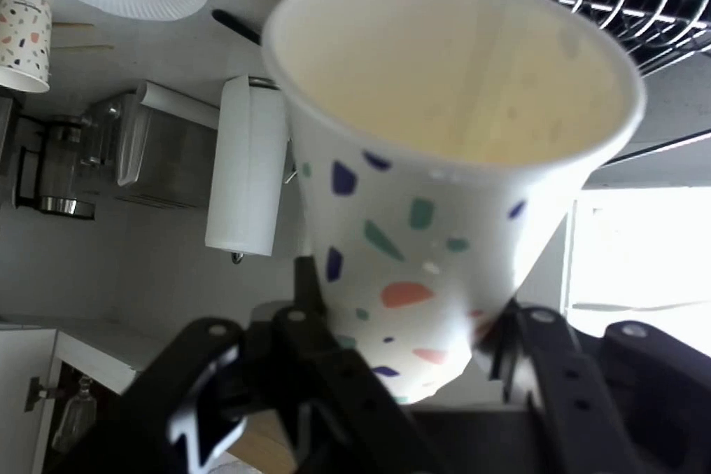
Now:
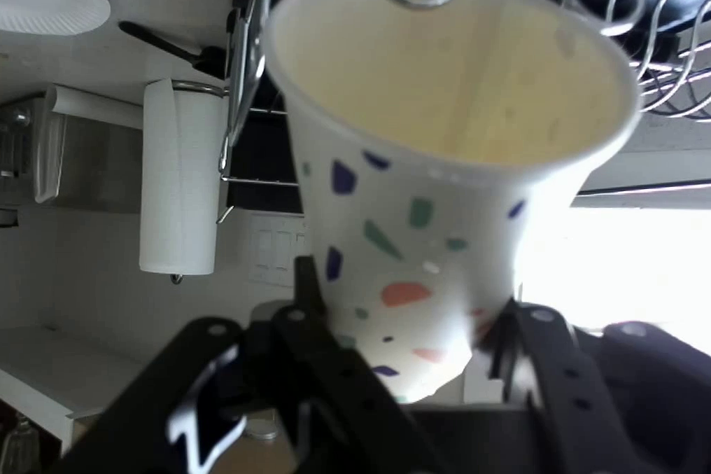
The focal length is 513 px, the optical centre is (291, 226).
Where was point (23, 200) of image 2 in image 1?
[106, 186]
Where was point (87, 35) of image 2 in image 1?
[183, 25]
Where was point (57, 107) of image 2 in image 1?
[145, 100]
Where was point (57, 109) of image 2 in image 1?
[144, 102]
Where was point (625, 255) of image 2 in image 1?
[675, 238]
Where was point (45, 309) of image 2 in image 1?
[108, 302]
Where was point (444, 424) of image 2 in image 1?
on the gripper
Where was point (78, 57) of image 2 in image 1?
[171, 50]
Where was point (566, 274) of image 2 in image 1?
[615, 258]
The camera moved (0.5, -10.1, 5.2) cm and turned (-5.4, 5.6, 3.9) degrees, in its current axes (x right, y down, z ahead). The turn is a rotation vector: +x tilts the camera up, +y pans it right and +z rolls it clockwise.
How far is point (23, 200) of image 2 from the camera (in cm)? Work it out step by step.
Match in image 1: (106, 186)
Lens distortion: small
Corrected for the turn = (106, 186) rotated by (5.4, -5.6, -3.9) degrees = (40, 149)
Parallax in y = 149 - 200 = -51 px
Pixels from centre = 149 - 226 = -77 px
Depth = (focal length · move down - pixels from centre · move ahead) / parallax = (513 · (-10.1) - (-77) · 5.2) / (-51) = (-5181.3 - (-400.4)) / (-51) = -4780.9 / (-51) = 93.7 cm
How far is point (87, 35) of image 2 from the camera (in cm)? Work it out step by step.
Match in image 1: (183, 25)
Lens distortion: small
Corrected for the turn = (183, 25) rotated by (5.4, -5.6, -3.9) degrees = (107, -29)
Parallax in y = -29 - 35 = -64 px
Pixels from centre = -29 - 226 = -255 px
Depth = (focal length · move down - pixels from centre · move ahead) / parallax = (513 · (-10.1) - (-255) · 5.2) / (-64) = (-5181.3 - (-1326)) / (-64) = -3855.3 / (-64) = 60.2 cm
